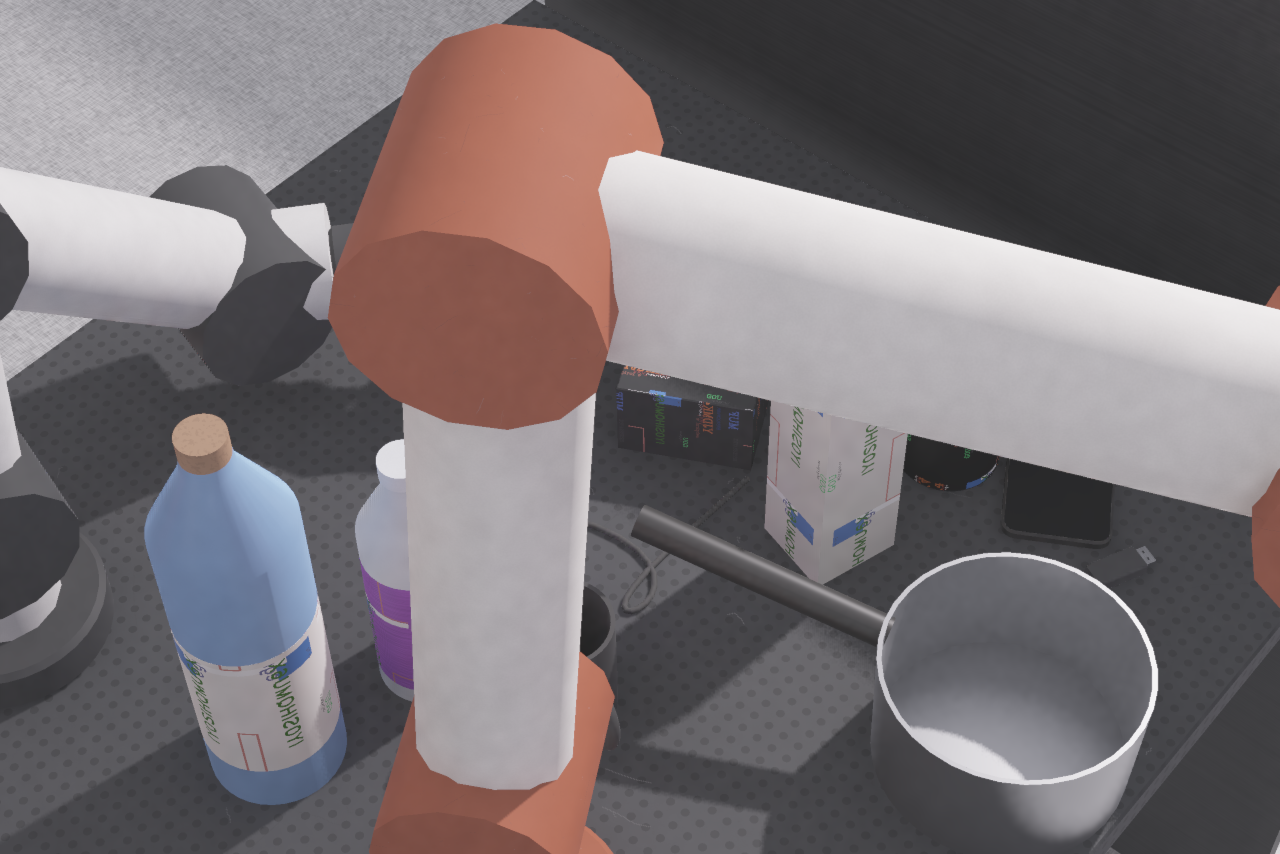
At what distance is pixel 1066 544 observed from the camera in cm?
152.2

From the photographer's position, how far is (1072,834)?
1356mm

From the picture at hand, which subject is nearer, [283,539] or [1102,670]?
[283,539]

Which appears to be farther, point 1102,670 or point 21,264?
point 1102,670

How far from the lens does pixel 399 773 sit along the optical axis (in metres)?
1.16

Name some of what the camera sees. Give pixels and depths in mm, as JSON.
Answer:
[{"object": "pot", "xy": [980, 689], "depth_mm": 1445}]

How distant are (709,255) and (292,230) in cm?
72.7

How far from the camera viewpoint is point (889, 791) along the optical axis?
54.71 inches

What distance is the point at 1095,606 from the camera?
4.590ft

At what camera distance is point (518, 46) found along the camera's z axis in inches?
34.05

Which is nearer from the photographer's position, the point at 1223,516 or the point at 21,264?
the point at 21,264

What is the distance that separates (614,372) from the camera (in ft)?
5.36

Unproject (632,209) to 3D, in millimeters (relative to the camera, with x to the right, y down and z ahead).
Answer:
(-3, -83, 840)

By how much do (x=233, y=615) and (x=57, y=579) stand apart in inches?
8.33

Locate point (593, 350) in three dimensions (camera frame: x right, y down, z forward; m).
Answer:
(-0.017, -0.029, 0.832)

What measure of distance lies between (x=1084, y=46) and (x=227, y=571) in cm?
71.9

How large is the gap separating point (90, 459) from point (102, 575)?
136mm

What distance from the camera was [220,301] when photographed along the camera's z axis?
146.9 centimetres
